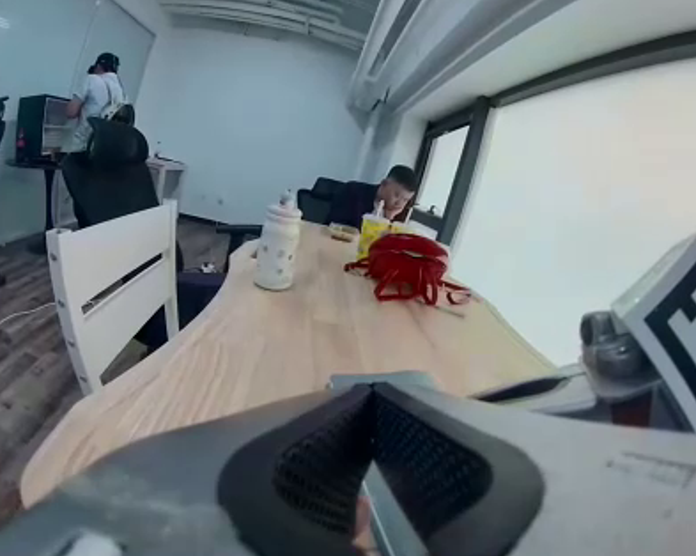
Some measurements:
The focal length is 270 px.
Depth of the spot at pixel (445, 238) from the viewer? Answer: Around 165.4 cm.
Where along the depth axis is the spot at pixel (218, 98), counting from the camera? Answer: Approximately 277.6 cm.
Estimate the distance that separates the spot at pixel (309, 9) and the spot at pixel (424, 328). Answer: My estimate is 356.9 cm.
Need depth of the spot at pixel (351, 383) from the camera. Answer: Roughly 32.9 cm from the viewpoint.
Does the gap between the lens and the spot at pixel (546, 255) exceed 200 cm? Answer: No.
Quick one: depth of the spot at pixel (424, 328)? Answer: Its depth is about 53.2 cm.
